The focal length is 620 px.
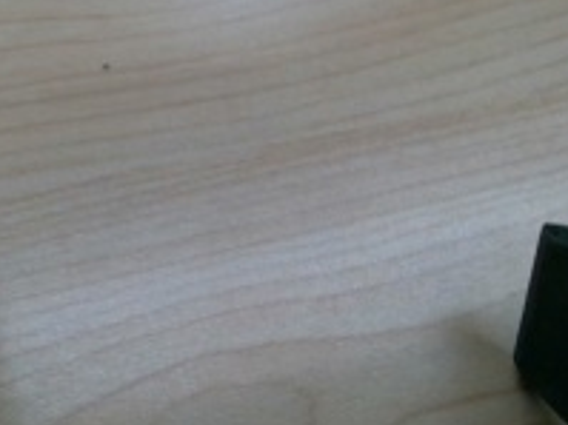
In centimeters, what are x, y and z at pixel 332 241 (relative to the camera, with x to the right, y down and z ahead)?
(0.8, 0.5, 10.9)

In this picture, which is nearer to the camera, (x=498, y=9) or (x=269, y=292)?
(x=269, y=292)

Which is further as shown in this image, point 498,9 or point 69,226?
point 498,9

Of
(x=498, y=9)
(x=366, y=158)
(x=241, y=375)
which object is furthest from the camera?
(x=498, y=9)

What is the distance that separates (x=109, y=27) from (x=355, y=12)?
51 mm

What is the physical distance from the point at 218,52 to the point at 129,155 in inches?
1.17

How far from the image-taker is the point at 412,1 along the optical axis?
0.14 meters

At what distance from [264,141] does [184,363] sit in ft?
0.14

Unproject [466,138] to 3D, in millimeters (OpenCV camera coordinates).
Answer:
(32, -13, 123)

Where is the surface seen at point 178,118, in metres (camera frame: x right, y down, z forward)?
(-0.020, -0.018, 0.117)

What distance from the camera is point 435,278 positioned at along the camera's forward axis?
10.9 cm

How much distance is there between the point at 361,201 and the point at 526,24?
0.06 metres

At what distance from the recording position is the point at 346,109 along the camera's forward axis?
122 millimetres

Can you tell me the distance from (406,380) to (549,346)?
0.070ft

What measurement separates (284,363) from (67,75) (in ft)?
0.23

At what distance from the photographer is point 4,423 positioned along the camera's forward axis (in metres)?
0.09

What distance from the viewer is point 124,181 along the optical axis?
109 mm

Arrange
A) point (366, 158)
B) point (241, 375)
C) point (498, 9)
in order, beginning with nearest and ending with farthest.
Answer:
point (241, 375) → point (366, 158) → point (498, 9)

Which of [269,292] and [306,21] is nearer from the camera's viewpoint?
[269,292]

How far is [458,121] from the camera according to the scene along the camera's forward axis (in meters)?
0.12

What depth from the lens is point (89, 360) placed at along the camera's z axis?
0.09 m

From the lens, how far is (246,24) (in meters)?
0.13

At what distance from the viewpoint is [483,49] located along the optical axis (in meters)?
0.13
